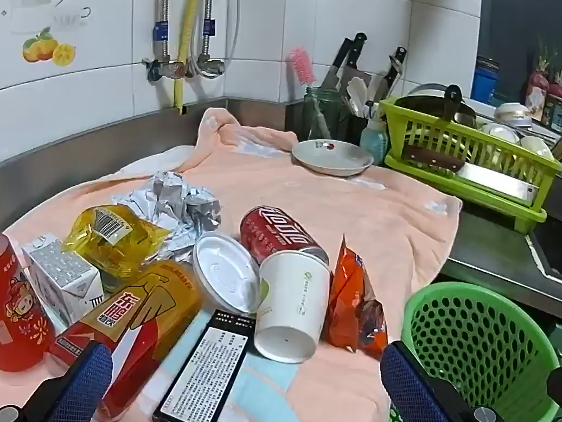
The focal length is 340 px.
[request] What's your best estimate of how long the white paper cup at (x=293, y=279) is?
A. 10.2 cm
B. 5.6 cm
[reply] A. 10.2 cm
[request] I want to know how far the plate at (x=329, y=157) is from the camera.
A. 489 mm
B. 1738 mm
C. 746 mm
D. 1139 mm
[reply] C. 746 mm
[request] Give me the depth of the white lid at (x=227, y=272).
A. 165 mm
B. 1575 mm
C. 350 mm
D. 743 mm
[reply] C. 350 mm
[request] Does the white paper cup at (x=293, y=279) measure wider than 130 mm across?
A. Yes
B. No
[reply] B. No
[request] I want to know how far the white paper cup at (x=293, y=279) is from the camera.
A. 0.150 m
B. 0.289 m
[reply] B. 0.289 m
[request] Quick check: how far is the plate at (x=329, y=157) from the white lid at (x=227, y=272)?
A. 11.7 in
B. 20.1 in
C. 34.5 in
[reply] B. 20.1 in
